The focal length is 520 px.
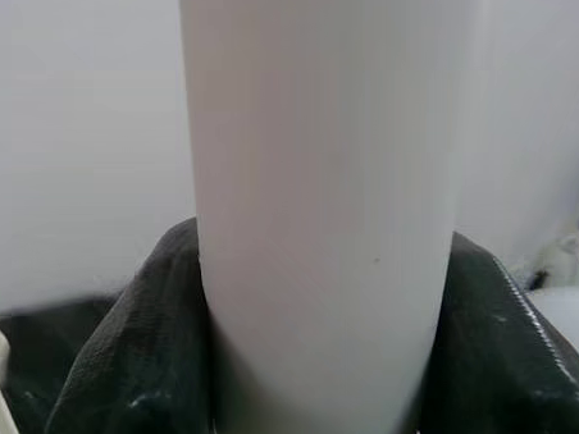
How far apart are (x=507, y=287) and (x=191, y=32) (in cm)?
5.0

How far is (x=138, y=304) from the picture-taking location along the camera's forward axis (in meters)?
0.063

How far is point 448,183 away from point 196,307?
3.5 cm

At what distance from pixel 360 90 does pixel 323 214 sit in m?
0.014

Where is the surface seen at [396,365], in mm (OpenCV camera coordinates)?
(13, 18, 64)

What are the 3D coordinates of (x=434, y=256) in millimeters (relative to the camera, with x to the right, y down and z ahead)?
(17, 5, 62)

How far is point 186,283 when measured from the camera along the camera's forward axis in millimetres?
68

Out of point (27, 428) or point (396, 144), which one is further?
point (27, 428)

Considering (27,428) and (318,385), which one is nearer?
(318,385)

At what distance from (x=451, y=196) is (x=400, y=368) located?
22mm

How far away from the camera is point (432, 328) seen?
0.218 ft

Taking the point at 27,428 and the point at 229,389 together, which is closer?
the point at 229,389

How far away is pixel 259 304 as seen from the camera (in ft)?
0.200

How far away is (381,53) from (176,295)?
1.50 inches

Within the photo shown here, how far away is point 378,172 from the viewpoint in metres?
0.056

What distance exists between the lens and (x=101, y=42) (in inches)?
16.42

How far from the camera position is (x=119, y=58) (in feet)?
1.424

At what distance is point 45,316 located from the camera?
1.608 feet

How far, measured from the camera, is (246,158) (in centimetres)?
5.7

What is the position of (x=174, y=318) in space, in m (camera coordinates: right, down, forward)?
(-0.014, 0.012, 0.062)

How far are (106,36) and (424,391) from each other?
1.393ft
